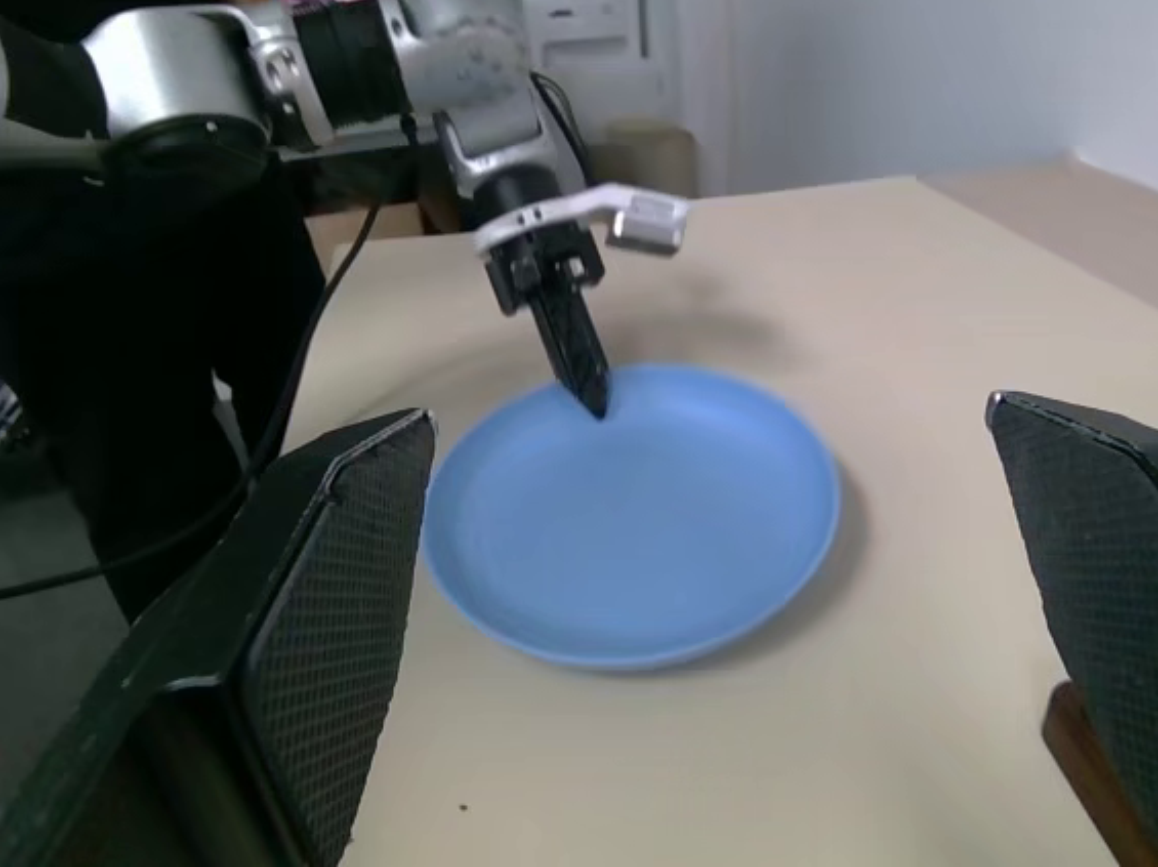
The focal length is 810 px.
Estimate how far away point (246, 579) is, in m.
0.063
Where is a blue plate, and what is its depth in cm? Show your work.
Position in the image: (634, 540)
Edges: (432, 567), (834, 472)
Size in pixels = sqrt((834 - 432)^2 + (567 - 472)^2) = 413 px
True size: about 18.6 cm
Depth = focal length * true size / size in pixels = 810 * 18.6 / 413 = 36.5 cm
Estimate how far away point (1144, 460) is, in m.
0.074
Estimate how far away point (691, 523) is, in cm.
37.8
